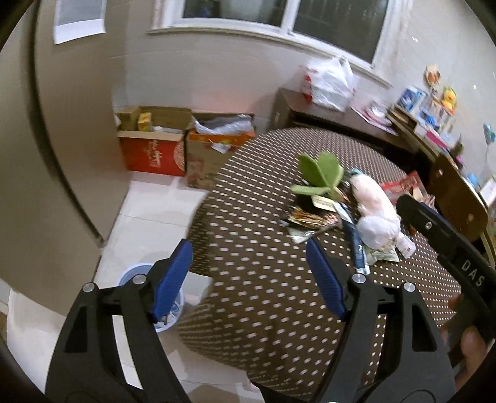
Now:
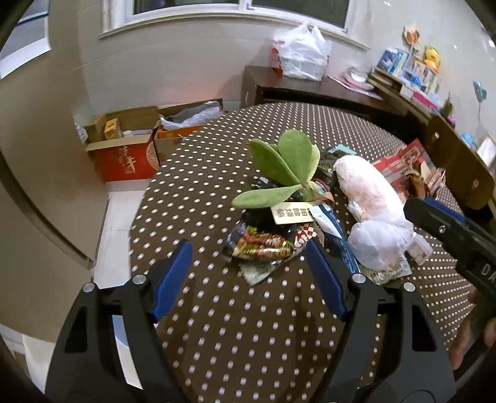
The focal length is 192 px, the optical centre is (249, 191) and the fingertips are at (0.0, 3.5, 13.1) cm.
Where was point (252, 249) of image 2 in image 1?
[300, 218]
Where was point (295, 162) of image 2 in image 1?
[327, 173]
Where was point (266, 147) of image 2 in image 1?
[311, 159]
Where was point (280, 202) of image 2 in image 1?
[316, 195]
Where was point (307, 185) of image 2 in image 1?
[333, 189]
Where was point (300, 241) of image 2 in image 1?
[327, 221]
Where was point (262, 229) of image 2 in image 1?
[304, 210]
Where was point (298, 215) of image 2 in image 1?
[326, 205]
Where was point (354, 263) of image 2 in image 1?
[359, 241]
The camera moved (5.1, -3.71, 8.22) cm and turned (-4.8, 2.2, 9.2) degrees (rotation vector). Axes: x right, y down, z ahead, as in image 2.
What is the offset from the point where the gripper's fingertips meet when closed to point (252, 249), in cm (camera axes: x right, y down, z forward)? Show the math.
In image 1: (300, 218)
Lens distortion: small
With the camera's turn undone = (300, 218) rotated by (4.8, -2.2, -9.2) degrees = (294, 194)
Parallax in y = 194 - 249 = -55 px
Pixels from centre = 194 - 191 = 3 px
Depth = (focal length * move down - pixels from centre * move ahead) / parallax = (192 * (-3.71) - 3 * 8.22) / (-55) = (-712.32 - 24.66) / (-55) = -736.98 / (-55) = 13.4 cm
Right of the camera ~ 0.2 cm
Down from the camera ~ 4.2 cm
Offset = (right, down, depth) - fingertips = (0.2, 4.2, 13.4) - (0.0, 3.5, 13.1) = (0.2, 0.7, 0.3) cm
Would closing now pinch that exact spot? yes
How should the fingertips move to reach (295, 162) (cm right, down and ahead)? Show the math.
In image 1: (327, 173)
Lens distortion: too large to triangulate
Estimated depth ~ 18.0 cm
Right of the camera = (x - centre x) * depth / focal length = (295 - 249) * 18.0 / 192 = 4.3 cm
Down from the camera = (y - centre y) * depth / focal length = (162 - 191) * 18.0 / 192 = -2.7 cm
Offset = (right, down, depth) - fingertips = (4.3, -2.7, 18.0) - (0.0, 3.5, 13.1) = (4.3, -6.2, 4.9) cm
Would closing now pinch that exact spot? no
